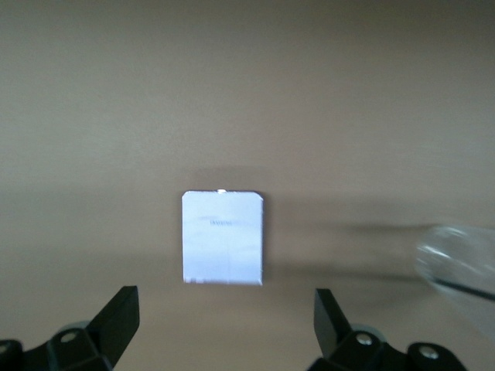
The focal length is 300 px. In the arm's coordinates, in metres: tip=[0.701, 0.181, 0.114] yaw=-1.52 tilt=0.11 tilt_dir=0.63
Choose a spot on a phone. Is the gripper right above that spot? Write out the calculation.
Phone: at (223, 238)
Spot straight below the gripper: (244, 249)
Offset right in the picture: about -0.019 m
Offset up in the picture: about 0.011 m
Picture right, in the arm's axes = (cos(yaw), sin(yaw)) = (cos(-1.52), sin(-1.52)) = (0.051, -0.999)
Picture up, in the arm's axes = (-sin(yaw), cos(yaw)) = (0.999, 0.051)
Move = offset right * picture right + offset up * picture up = -0.019 * (0.051, -0.999) + 0.011 * (0.999, 0.051) = (0.010, 0.020) m
Goal = tip + move = (0.701, 0.181) + (0.010, 0.020) = (0.711, 0.201) m
Distance to move = sqrt(0.010^2 + 0.020^2) = 0.022 m
Lined up (within 0.02 m)? 0.022 >= 0.02, so no
